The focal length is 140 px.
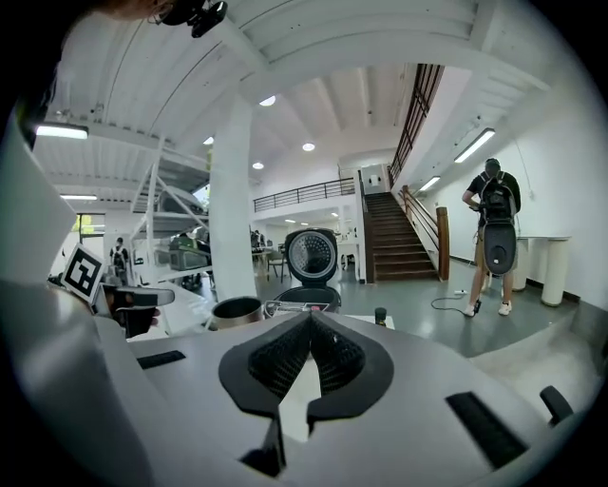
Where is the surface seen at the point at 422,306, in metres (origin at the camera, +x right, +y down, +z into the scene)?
(1.441, 0.844, 1.502)

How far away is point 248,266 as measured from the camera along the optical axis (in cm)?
111.1

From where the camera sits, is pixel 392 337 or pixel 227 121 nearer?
pixel 392 337

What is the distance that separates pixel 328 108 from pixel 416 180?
3762 millimetres

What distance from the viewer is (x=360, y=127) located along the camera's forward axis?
491.9 cm

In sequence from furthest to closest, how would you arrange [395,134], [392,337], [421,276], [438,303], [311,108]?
1. [395,134]
2. [311,108]
3. [421,276]
4. [438,303]
5. [392,337]

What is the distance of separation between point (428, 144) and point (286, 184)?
576.7 cm

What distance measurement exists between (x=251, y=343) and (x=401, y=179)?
5.171m

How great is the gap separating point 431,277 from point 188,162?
3.737 m

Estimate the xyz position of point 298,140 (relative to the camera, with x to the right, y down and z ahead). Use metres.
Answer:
(-0.568, -4.445, 5.475)

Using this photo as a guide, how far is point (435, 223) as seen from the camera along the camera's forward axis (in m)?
2.218

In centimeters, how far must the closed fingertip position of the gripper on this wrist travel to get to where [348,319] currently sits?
3.6

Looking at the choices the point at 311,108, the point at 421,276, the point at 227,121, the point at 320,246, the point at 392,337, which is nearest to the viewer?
the point at 392,337

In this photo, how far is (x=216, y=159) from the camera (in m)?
0.954

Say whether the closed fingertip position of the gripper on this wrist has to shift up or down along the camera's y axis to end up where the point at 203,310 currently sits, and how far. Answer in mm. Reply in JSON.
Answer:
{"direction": "down", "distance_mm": 590}

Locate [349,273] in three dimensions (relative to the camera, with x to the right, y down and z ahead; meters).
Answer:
(0.870, 0.731, 3.238)

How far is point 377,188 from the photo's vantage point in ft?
18.597

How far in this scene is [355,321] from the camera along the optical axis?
8.5 centimetres

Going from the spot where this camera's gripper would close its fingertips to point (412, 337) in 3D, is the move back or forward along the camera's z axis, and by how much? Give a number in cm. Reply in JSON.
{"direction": "back", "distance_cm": 4.6}

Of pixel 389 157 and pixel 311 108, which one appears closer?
pixel 311 108

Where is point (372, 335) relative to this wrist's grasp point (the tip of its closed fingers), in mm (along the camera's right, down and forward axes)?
(41, -1, -38)

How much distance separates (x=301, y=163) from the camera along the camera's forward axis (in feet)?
19.988

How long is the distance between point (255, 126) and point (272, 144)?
120.3 cm

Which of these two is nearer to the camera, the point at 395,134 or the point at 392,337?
the point at 392,337

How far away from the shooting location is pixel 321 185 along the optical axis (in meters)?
6.133

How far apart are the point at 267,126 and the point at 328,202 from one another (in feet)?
12.843

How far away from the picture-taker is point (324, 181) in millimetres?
6059
